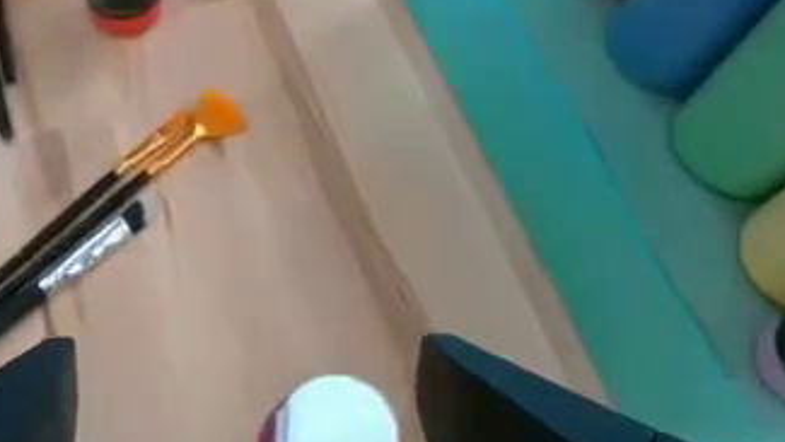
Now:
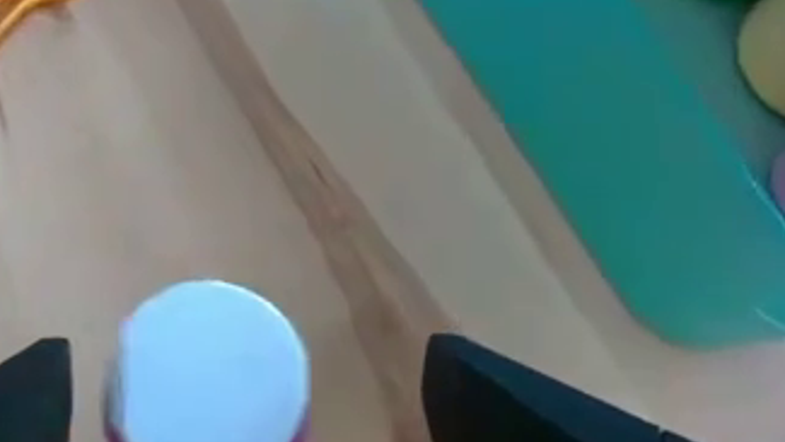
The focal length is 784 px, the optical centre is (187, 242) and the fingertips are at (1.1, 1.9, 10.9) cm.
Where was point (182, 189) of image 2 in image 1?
[297, 293]
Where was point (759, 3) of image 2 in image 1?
[762, 207]
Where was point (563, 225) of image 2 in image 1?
[585, 361]
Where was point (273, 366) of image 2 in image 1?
[373, 424]
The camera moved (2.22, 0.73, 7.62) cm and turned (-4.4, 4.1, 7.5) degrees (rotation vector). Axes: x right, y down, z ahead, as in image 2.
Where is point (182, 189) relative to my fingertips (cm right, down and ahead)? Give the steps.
In image 1: (297, 293)
Lens distortion: small
Corrected for the turn = (297, 293) rotated by (4.4, -4.1, -7.5) degrees = (242, 222)
Disparity in x = 242 - 182 = 60 px
Pixels from centre = 242 - 187 = 55 px
Depth = (focal length * move right - pixels from centre * move ahead) / disparity = (784 * 2.22 - 55 * 7.62) / 60 = (1740.48 - 419.1) / 60 = 1321.38 / 60 = 22.0 cm
Right of the camera = (x - centre x) * depth / focal length = (182 - 187) * 22.0 / 784 = -0.1 cm
Down from the camera = (y - centre y) * depth / focal length = (189 - 242) * 22.0 / 784 = -1.5 cm
From the fingertips = (right, down, depth) - fingertips = (-0.1, -1.5, 22.0) - (1.1, 1.9, 10.9) = (-1.2, -3.4, 11.1) cm
Between the fingers? no
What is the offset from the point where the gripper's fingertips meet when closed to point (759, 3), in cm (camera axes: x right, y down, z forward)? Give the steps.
In image 1: (762, 207)
Lens distortion: small
Corrected for the turn = (762, 207) rotated by (4.4, -4.1, -7.5) degrees = (672, 81)
Disparity in x = 672 - 759 = -87 px
Pixels from centre = 672 - 187 = 485 px
Depth = (focal length * move right - pixels from centre * move ahead) / disparity = (784 * 2.22 - 485 * 7.62) / (-87) = (1740.48 - 3695.7) / (-87) = -1955.22 / (-87) = 22.5 cm
Right of the camera ~ 16.7 cm
Down from the camera ~ -7.0 cm
From the fingertips = (right, down, depth) - fingertips = (16.7, -7.0, 22.5) - (1.1, 1.9, 10.9) = (15.6, -8.9, 11.6) cm
Between the fingers? no
